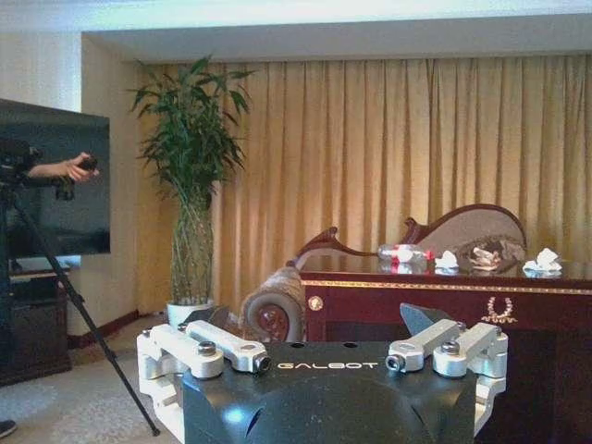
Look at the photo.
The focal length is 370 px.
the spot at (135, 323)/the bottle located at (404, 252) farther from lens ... The spot at (135, 323)
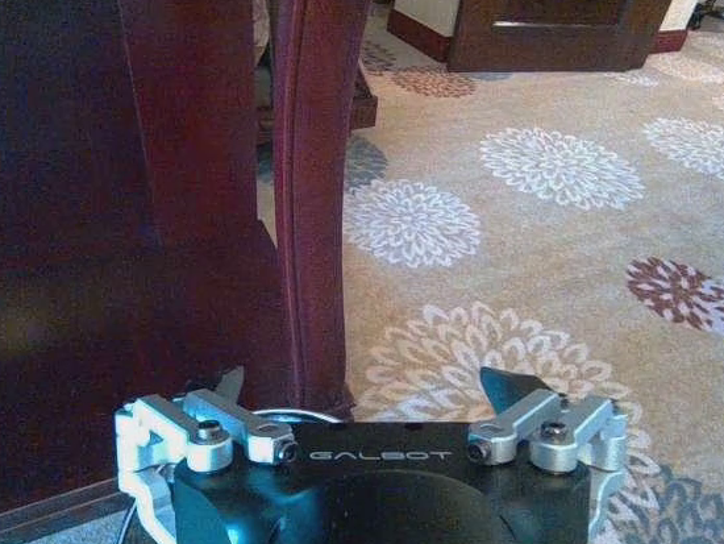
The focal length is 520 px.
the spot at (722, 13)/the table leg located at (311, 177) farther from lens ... The spot at (722, 13)
